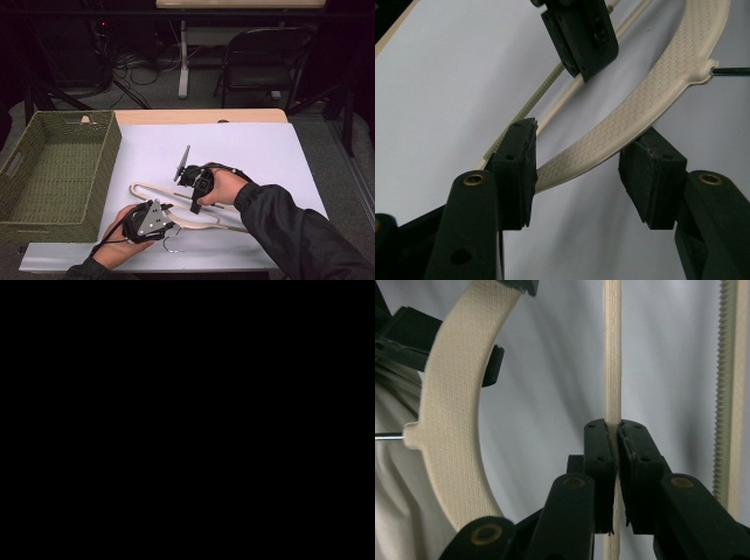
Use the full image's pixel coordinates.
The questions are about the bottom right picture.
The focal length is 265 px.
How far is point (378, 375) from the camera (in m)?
0.25
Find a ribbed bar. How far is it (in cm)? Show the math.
Position in the image: (730, 371)
Edges: (718, 398), (742, 399)
Apparent size = √((742 − 718)² + (399 − 398)²) = 24 px
Real size ≈ 1.2 cm
Distance from the camera = focal length × real size ÷ apparent size = 265 × 1.2 ÷ 24 = 13.2 cm
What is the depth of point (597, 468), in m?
0.07
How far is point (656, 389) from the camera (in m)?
0.15
